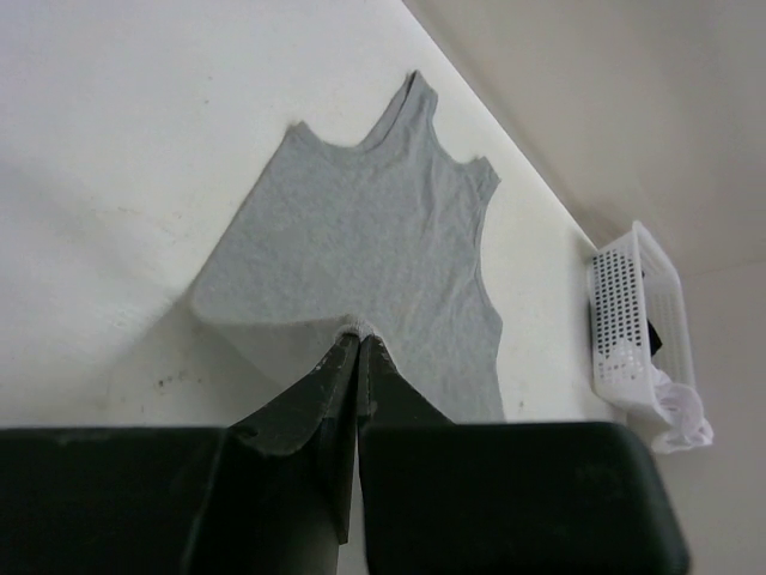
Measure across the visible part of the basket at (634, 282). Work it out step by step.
True size: about 31.4 cm
Opposite edges: (626, 234), (648, 416)
Apparent size = sqrt((648 - 626)^2 + (416 - 234)^2) = 183 px
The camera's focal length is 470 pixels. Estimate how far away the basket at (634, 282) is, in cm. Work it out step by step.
Depth = focal length * true size / apparent size = 470 * 31.4 / 183 = 80.6 cm
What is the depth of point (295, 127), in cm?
44.3
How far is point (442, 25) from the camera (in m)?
0.667
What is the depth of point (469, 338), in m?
0.571
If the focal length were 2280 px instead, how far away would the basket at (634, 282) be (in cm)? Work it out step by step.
Depth = focal length * true size / apparent size = 2280 * 31.4 / 183 = 391.2 cm
